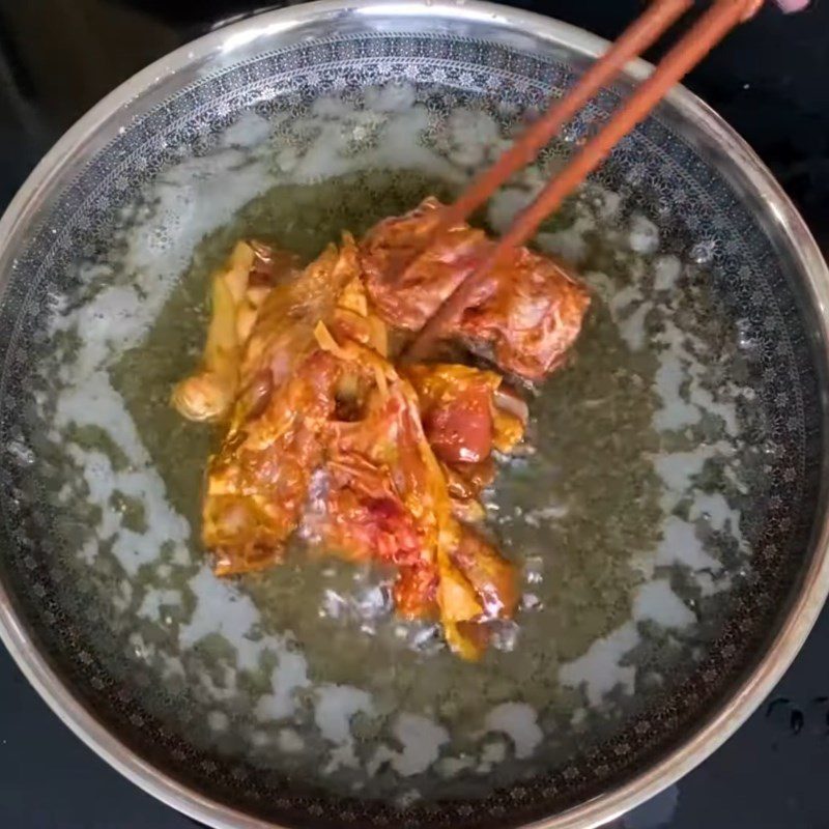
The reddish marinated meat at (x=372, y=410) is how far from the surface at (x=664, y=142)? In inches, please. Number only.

6.4

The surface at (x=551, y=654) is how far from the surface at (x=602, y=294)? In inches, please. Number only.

5.8

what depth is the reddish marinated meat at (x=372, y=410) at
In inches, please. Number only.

26.9

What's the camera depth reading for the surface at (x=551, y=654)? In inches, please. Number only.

27.4

